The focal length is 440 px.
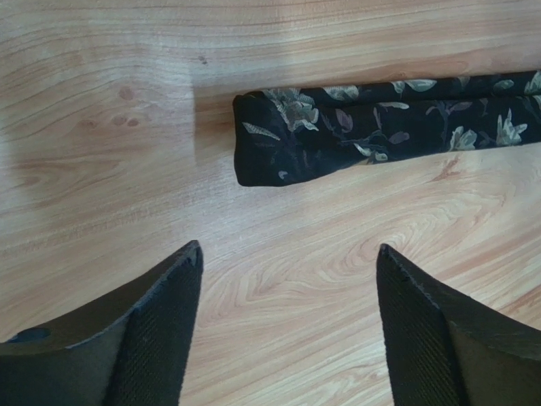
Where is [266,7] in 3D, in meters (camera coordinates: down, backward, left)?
(-0.084, -0.189, 0.002)

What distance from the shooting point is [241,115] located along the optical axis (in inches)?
7.38

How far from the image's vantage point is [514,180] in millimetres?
310

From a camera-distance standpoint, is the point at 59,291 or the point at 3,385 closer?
the point at 3,385

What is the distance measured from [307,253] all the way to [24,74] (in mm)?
151

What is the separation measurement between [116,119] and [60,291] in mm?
73

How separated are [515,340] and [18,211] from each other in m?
0.166

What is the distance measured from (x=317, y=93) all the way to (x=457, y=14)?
0.104 meters

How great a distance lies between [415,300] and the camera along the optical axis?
99 mm

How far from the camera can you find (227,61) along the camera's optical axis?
18.8cm

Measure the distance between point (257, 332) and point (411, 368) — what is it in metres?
0.143

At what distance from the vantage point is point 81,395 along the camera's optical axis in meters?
0.066

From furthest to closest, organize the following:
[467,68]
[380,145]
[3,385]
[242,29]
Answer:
[467,68]
[380,145]
[242,29]
[3,385]

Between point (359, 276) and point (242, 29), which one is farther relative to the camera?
point (359, 276)

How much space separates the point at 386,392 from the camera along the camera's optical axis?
0.305 meters

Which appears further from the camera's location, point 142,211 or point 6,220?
point 142,211

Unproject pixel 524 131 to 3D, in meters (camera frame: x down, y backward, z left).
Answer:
(-0.046, -0.274, -0.163)

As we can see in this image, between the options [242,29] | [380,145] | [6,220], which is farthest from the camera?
[380,145]

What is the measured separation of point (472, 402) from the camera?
0.226 feet

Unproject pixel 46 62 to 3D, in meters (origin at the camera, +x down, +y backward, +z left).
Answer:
(-0.050, -0.158, 0.079)

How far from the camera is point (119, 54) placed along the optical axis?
0.168 metres

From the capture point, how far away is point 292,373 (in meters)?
0.257

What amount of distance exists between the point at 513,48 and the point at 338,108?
146 millimetres
